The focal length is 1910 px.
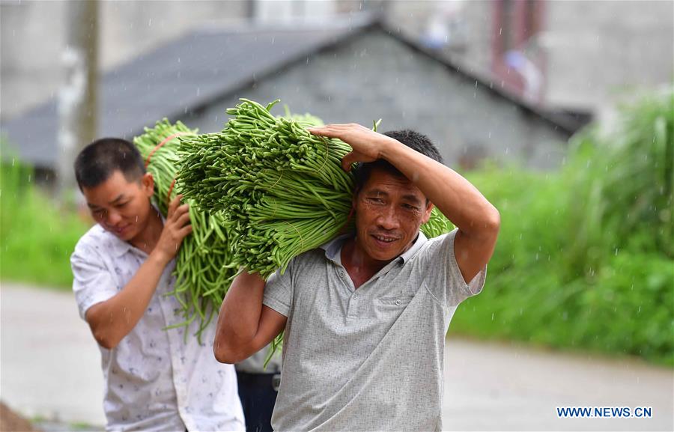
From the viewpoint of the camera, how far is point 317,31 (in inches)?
1299

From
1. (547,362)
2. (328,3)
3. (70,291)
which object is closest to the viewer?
(547,362)

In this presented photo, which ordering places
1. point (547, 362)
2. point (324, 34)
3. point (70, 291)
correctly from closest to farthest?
point (547, 362) < point (70, 291) < point (324, 34)

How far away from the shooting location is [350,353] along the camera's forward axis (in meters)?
5.32

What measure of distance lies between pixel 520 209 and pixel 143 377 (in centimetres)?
1221

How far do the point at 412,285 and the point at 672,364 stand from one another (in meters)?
10.4

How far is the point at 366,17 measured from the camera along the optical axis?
102 feet

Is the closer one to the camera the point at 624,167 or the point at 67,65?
the point at 624,167

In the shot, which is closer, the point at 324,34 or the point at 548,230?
the point at 548,230

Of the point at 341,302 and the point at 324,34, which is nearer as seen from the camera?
the point at 341,302

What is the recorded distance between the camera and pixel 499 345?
17.4m

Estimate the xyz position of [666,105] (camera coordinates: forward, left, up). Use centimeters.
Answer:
(1709, -295, 99)

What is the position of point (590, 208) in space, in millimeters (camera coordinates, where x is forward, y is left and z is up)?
(16969, -2255, 67)

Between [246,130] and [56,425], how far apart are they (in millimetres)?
7379

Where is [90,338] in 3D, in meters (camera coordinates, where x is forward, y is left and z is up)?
(18.23, 2.36, -1.17)

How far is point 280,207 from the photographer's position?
5.58 m

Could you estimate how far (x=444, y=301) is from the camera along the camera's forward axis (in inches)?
213

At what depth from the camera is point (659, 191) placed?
16625 mm

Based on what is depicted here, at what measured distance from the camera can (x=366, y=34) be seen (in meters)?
29.9

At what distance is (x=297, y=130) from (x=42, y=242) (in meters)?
20.3

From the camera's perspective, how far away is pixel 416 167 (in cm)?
523

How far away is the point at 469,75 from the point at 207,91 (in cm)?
482

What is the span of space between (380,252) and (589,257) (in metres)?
11.7
